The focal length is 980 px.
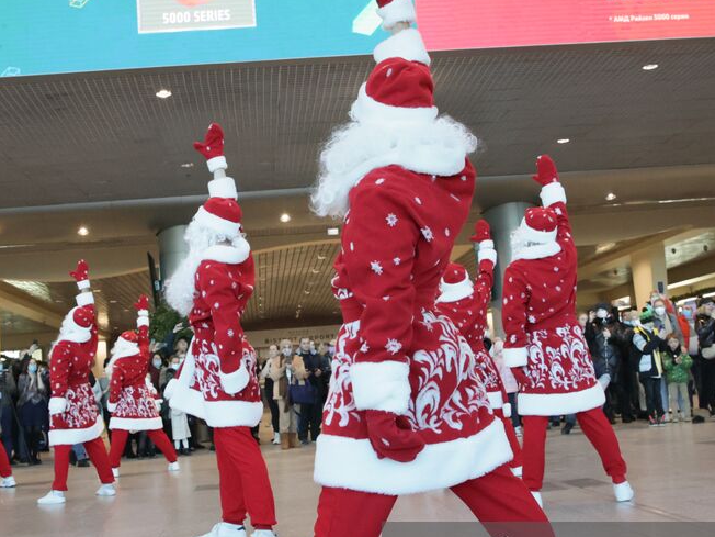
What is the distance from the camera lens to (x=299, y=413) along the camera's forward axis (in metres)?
16.6

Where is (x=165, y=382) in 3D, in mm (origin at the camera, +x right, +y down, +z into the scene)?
(-3053, 1799, 15551)

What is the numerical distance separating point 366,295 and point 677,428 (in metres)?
11.3

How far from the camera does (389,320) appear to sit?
94.5 inches

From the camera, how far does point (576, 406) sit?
5.73 meters

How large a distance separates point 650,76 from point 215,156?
339 inches

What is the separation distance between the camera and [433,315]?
2.69 metres

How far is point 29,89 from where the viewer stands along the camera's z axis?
440 inches

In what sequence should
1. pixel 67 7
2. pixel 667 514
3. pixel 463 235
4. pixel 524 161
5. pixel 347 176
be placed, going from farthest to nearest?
1. pixel 463 235
2. pixel 524 161
3. pixel 67 7
4. pixel 667 514
5. pixel 347 176

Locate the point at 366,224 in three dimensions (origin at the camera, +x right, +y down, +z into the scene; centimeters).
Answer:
(2, -11, 249)

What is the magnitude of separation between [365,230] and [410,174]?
232 millimetres

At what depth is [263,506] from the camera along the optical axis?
5.07 metres

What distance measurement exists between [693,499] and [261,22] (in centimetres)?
712

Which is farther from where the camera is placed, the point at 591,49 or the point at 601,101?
the point at 601,101

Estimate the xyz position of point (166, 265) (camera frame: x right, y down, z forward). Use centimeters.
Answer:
(-375, -7, 1913)

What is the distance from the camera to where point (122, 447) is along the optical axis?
979cm

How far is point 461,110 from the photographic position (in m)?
13.7

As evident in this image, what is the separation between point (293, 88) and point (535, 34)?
301 centimetres

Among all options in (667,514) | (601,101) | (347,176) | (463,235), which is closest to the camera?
(347,176)

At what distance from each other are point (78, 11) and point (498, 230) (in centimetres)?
1116

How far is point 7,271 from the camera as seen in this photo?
75.5 feet

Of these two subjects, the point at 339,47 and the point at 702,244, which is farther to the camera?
the point at 702,244

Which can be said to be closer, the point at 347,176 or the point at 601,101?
the point at 347,176
